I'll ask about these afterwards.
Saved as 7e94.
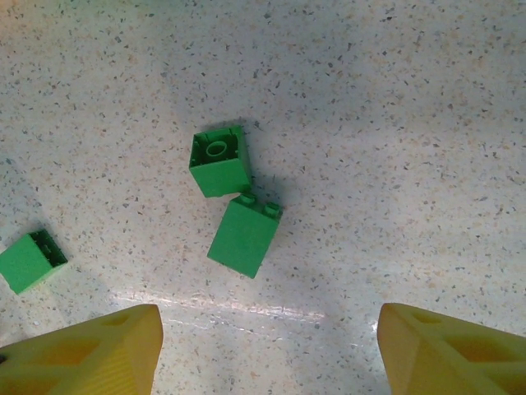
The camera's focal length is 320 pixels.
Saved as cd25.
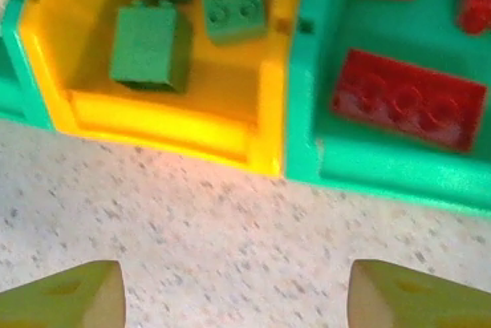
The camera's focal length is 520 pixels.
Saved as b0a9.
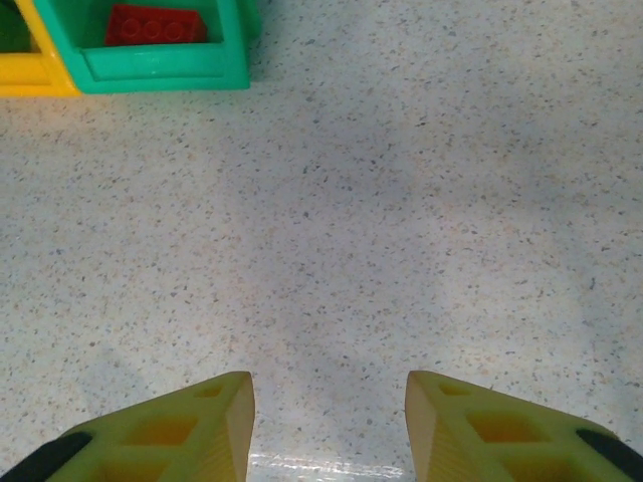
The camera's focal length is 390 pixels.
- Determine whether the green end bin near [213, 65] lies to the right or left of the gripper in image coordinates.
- left
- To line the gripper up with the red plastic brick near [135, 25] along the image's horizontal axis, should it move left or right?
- left
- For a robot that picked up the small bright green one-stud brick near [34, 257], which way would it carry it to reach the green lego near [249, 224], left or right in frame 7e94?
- right
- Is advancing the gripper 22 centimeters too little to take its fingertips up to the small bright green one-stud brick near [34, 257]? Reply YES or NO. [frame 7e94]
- NO
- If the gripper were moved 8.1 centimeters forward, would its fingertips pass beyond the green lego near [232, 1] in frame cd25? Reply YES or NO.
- NO
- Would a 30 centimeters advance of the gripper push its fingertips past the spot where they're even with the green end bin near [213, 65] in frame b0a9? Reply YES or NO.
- YES
